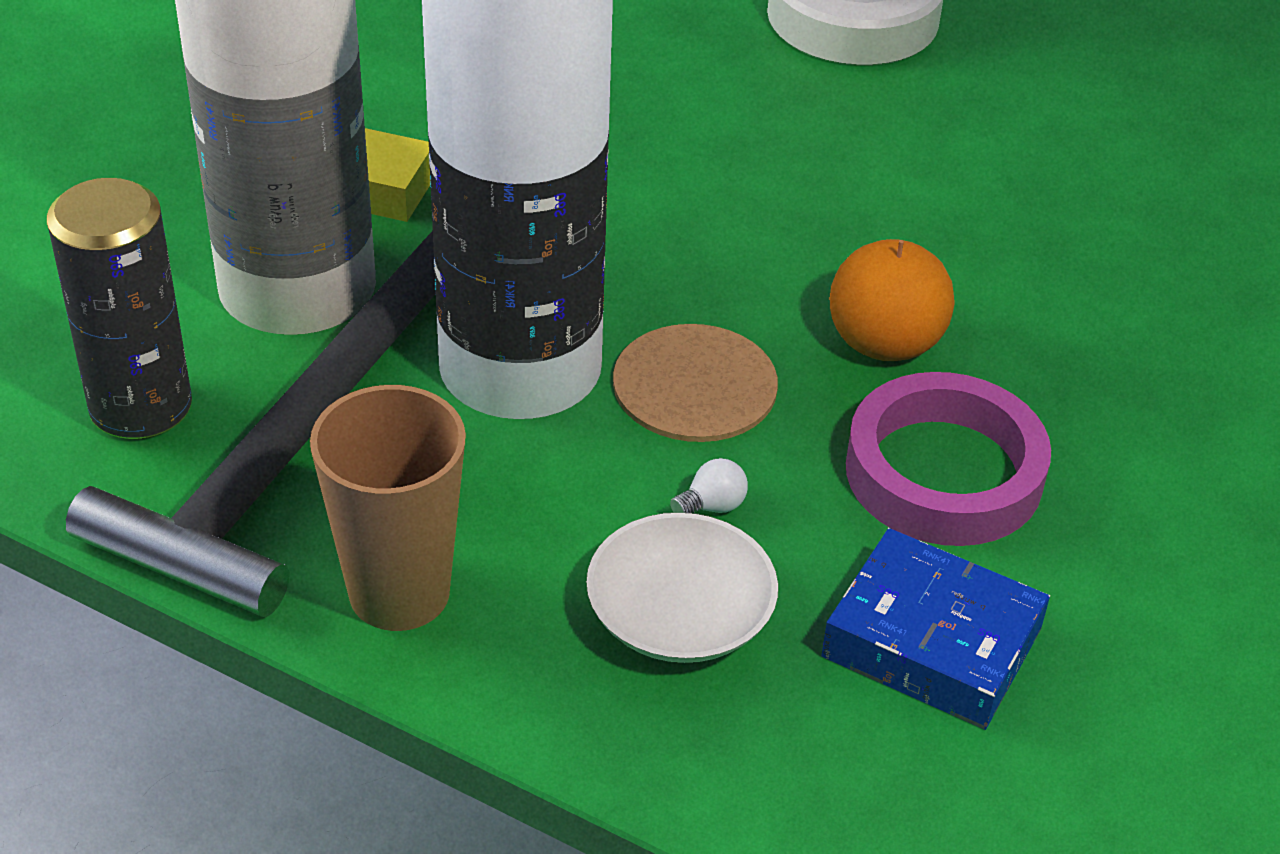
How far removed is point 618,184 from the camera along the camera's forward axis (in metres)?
1.20

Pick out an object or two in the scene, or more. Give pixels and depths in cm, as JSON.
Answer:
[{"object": "can", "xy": [121, 306], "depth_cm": 96.4}, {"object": "cup", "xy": [392, 523], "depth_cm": 88.2}]

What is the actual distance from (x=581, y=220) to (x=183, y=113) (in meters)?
0.37

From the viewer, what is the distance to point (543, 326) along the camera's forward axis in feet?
3.31

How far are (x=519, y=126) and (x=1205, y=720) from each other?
16.53 inches

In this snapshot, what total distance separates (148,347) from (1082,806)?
49.7cm

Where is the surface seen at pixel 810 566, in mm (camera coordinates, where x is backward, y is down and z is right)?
(-985, 69, 84)

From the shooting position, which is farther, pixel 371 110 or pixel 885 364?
pixel 371 110

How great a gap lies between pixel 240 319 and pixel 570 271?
0.21 metres

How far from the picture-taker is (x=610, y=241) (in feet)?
3.81

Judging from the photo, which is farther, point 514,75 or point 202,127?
point 202,127

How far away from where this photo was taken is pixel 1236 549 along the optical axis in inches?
39.50

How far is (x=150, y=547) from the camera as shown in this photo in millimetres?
949

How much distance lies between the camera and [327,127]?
1.01 meters

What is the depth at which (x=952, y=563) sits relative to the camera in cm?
95.4

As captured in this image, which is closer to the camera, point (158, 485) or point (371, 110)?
point (158, 485)

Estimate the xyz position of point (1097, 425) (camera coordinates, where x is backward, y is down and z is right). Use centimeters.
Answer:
(-106.4, -0.1, 24.4)

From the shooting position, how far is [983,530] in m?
0.99
